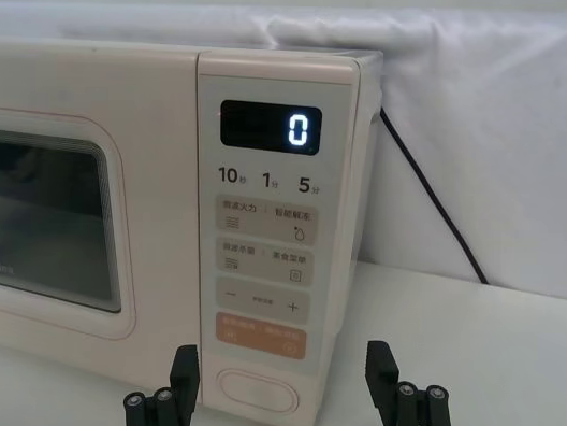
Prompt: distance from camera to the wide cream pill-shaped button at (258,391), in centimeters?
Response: 28.2 centimeters

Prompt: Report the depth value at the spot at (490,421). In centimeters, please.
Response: 33.2 centimeters

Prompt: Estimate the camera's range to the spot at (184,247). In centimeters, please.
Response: 25.6 centimeters

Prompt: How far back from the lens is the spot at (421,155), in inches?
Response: 19.2 inches

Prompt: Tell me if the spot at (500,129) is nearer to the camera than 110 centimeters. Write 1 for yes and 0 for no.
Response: 1

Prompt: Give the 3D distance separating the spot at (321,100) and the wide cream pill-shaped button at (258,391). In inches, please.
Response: 7.6 inches

